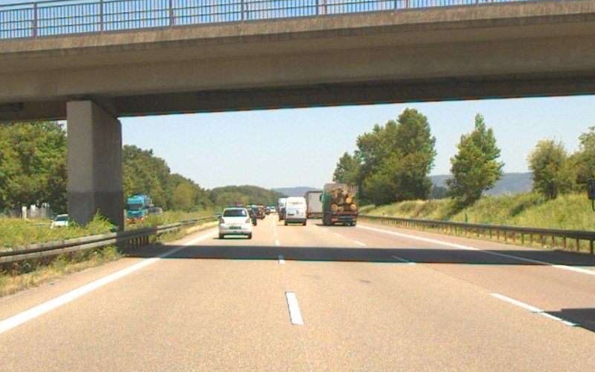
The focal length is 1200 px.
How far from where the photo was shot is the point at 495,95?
4309 centimetres

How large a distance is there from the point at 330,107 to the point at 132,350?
109 ft

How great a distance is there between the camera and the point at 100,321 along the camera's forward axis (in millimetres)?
16335

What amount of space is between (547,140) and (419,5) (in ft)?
134

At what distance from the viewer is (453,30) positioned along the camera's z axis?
1361 inches

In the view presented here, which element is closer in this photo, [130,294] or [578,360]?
[578,360]

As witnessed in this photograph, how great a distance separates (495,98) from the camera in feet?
144

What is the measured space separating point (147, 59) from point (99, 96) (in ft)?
9.82

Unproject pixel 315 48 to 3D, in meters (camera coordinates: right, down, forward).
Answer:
(0.55, -4.11, 37.58)

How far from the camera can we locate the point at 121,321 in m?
16.6

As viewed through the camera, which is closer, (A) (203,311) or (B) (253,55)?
(A) (203,311)

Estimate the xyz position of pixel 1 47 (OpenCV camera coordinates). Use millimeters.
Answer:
(-9723, -4325, 39056)

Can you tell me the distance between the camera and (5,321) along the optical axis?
16.5 m

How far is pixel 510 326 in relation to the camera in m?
15.9

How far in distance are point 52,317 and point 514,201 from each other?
6495 cm

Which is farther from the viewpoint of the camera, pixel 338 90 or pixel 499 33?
pixel 338 90

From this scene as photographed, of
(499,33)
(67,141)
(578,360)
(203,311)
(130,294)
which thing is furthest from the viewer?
(67,141)

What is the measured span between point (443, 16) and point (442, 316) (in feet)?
60.9

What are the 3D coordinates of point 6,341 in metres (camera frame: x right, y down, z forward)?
(-3.44, 1.75, 14.04)

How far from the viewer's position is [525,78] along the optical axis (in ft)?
140

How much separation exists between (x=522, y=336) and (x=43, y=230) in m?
15.5

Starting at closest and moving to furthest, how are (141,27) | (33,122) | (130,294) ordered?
(130,294)
(141,27)
(33,122)

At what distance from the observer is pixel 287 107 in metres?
46.0
